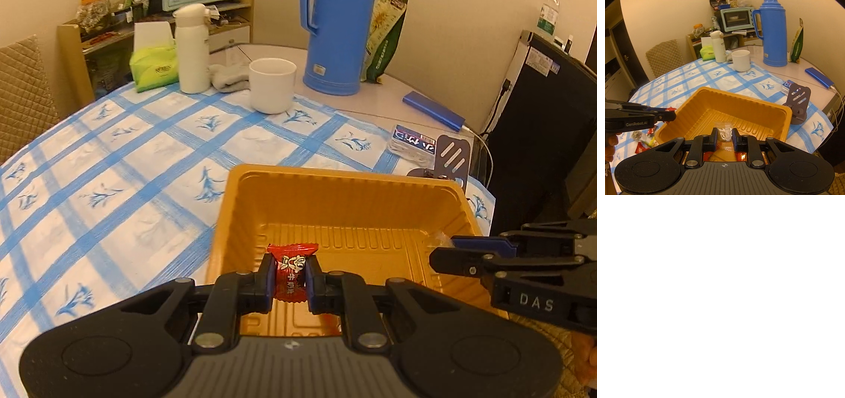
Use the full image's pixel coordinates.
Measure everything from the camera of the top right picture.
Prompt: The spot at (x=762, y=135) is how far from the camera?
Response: 10.2 in

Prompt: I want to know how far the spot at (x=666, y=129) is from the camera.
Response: 10.2 in

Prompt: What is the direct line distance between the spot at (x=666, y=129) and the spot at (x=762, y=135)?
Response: 9.7 in

